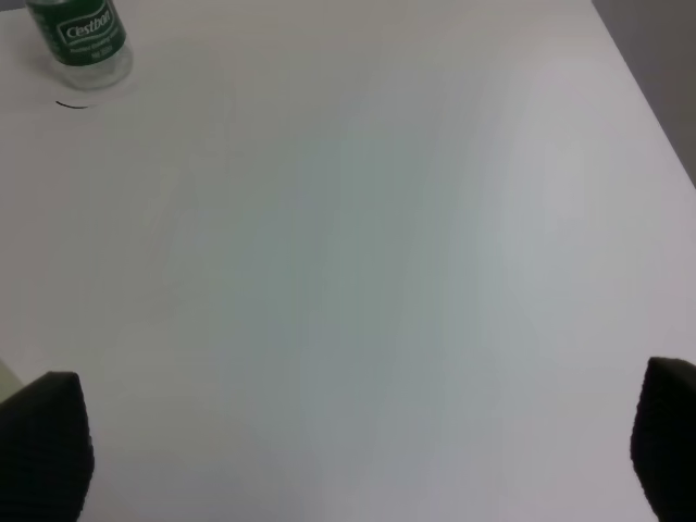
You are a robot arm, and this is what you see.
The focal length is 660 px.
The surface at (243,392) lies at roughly 14 in from the camera.
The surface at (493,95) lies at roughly 20 in from the camera.
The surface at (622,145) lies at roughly 19 in from the camera.
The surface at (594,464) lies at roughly 13 in from the camera.
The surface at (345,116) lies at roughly 19 in from the camera.
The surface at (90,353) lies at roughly 14 in from the camera.
